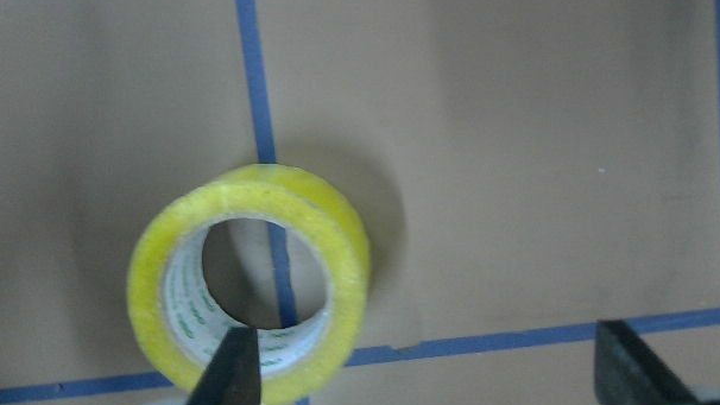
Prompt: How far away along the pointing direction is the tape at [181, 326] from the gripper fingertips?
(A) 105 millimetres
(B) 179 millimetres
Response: A

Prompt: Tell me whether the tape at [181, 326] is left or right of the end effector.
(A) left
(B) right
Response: A

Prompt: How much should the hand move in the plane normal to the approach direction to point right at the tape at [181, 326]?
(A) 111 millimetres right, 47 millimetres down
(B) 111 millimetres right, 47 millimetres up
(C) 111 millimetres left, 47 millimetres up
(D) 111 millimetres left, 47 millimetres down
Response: D

